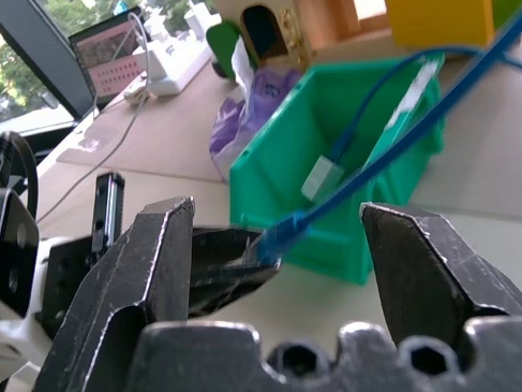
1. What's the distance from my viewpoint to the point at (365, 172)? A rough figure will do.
around 12 centimetres
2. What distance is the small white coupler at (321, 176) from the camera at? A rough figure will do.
around 35 centimetres
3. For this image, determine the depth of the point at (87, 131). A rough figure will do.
around 74 centimetres
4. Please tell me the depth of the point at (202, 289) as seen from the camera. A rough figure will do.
around 18 centimetres
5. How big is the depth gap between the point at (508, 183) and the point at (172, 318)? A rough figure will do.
around 22 centimetres
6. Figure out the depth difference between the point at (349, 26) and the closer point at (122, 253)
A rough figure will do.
around 40 centimetres
